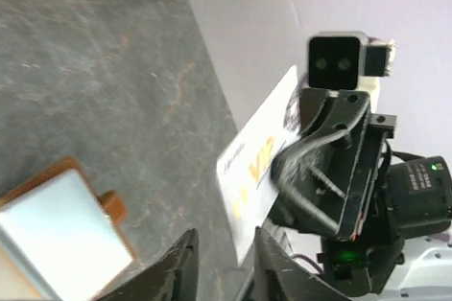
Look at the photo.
The brown card holder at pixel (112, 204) is located 17.4 centimeters from the end effector's fingertips.
The forward offset of the pale credit card from the gripper's fingertips along the gripper's axis is 2.1 centimeters.
The TCP must translate sideways to align with the pale credit card, by 1.0 centimeters to the right.
